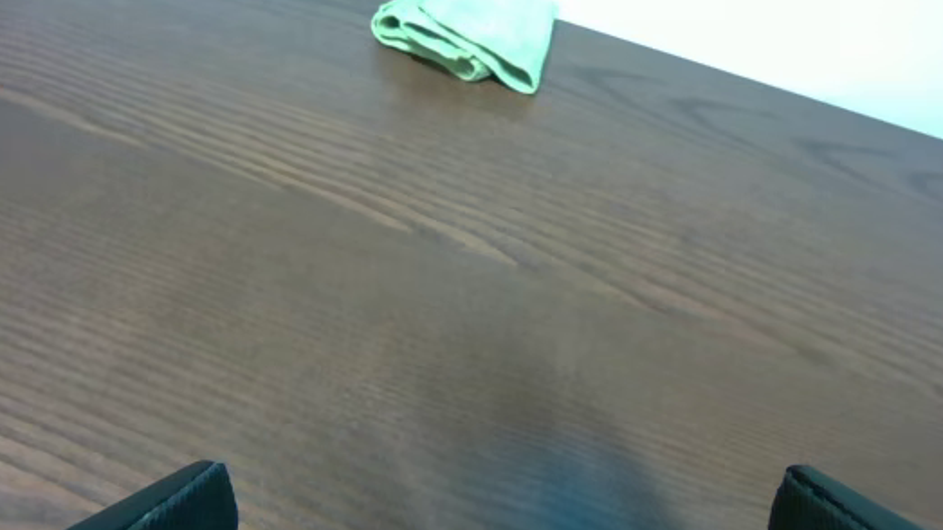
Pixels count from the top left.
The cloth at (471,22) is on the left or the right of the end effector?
For the cloth at (471,22), it's left.
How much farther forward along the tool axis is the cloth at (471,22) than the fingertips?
The cloth at (471,22): 16.0 inches.
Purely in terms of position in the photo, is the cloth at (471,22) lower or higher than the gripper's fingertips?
In the photo, the cloth at (471,22) appears higher than the gripper's fingertips.
